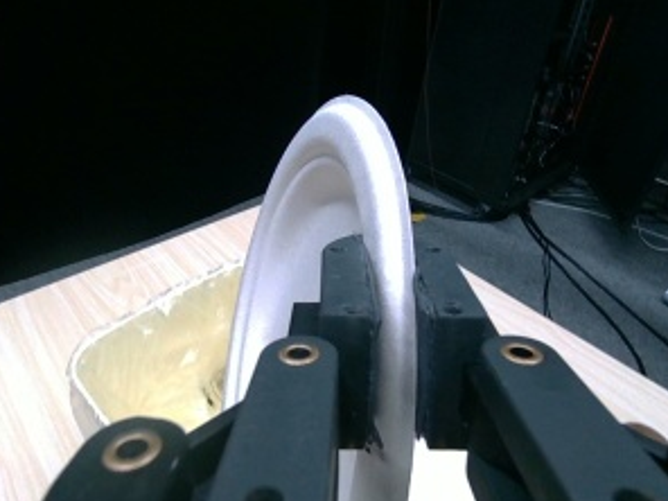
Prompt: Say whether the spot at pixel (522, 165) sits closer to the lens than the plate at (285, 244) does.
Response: No.

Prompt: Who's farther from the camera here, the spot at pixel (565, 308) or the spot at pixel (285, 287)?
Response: The spot at pixel (565, 308).

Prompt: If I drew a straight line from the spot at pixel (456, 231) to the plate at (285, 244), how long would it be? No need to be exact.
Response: 1.7 m.

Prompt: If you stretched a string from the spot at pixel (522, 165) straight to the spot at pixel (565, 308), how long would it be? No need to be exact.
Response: 0.6 m.

